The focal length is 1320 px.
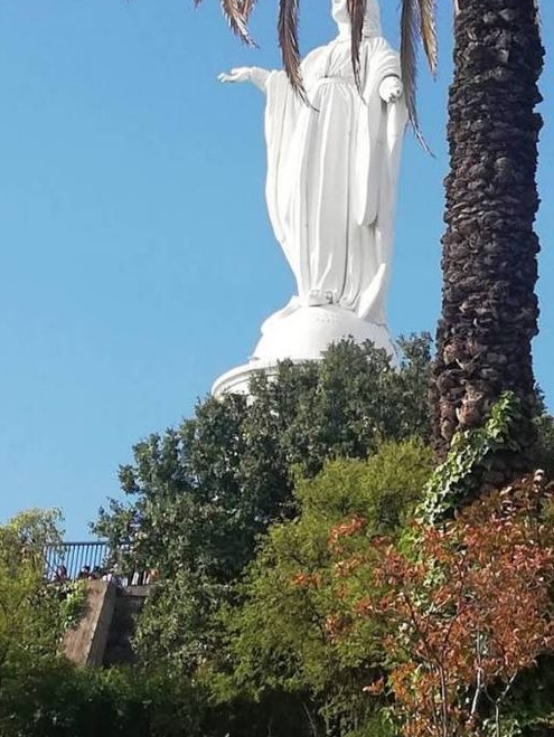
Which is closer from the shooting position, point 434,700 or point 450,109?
point 434,700

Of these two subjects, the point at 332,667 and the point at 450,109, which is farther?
the point at 332,667

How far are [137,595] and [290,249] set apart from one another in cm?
968

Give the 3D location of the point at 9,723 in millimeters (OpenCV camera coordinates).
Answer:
(-3767, 4999, 18990)

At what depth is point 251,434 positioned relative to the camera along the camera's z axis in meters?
23.8

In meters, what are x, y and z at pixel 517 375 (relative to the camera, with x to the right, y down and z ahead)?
(1.80, 0.05, 9.77)

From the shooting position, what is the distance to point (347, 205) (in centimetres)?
3024

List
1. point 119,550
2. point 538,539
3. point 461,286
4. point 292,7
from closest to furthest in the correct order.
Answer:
point 538,539, point 461,286, point 292,7, point 119,550

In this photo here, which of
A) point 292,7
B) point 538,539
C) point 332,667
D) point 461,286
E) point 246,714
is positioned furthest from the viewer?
point 246,714

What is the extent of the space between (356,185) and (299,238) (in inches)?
71.2

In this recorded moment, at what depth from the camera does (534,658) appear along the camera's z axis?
802 centimetres

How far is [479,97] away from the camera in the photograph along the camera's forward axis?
10.2 meters

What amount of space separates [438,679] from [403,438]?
46.6ft

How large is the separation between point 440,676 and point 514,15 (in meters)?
5.23

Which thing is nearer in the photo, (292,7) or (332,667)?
(292,7)

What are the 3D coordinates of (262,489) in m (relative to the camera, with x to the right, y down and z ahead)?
(-0.25, 2.09, 22.90)

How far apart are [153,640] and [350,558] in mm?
12317

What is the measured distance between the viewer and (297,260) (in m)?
30.3

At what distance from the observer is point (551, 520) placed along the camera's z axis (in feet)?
25.8

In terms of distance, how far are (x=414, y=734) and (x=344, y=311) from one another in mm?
20444

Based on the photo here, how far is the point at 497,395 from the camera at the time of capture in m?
9.75

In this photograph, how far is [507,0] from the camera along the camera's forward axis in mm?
10267

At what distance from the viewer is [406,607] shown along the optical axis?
802 cm
